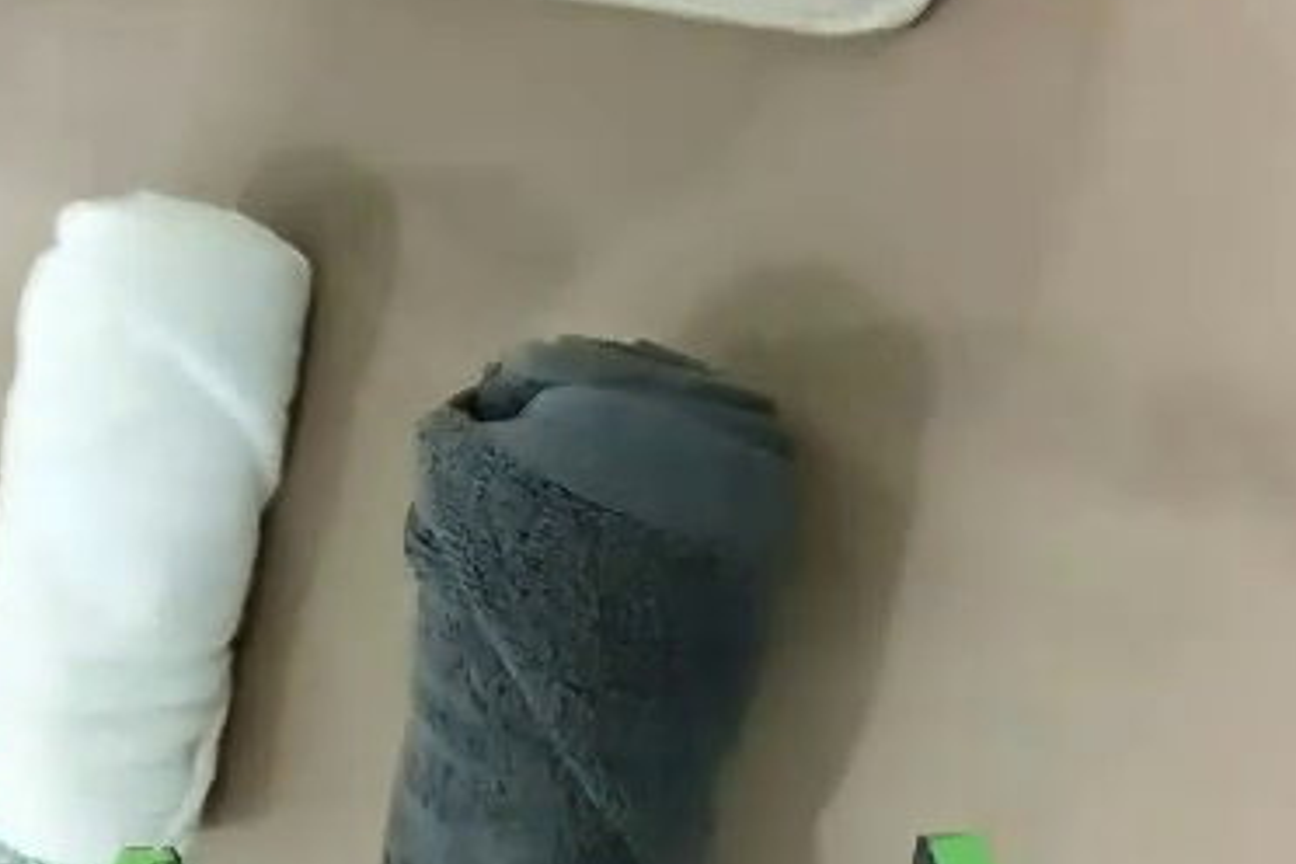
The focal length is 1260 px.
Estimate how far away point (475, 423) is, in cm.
24.9
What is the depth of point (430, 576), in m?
0.25
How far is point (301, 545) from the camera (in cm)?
38.8
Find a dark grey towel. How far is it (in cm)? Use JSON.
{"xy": [607, 503], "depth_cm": 23.3}
